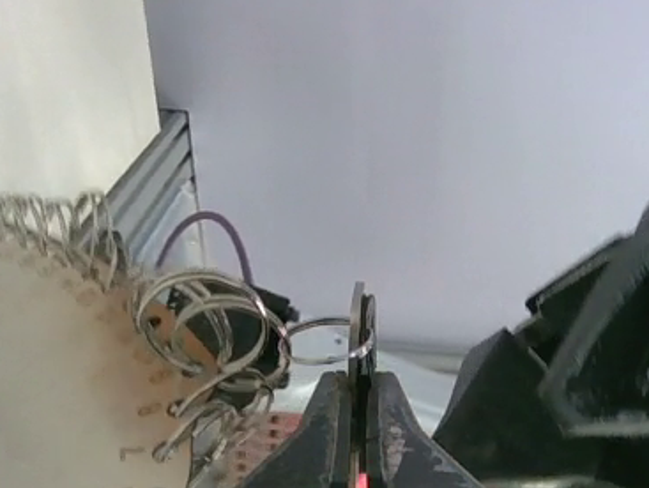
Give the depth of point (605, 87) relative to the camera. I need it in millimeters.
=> 642 millimeters.
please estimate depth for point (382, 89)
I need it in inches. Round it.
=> 27 inches.
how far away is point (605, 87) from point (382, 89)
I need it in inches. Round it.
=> 8 inches.
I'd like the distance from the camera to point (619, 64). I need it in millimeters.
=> 629 millimeters.
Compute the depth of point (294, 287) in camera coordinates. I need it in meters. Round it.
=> 0.82 meters.
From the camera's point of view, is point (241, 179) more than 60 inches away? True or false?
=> False.
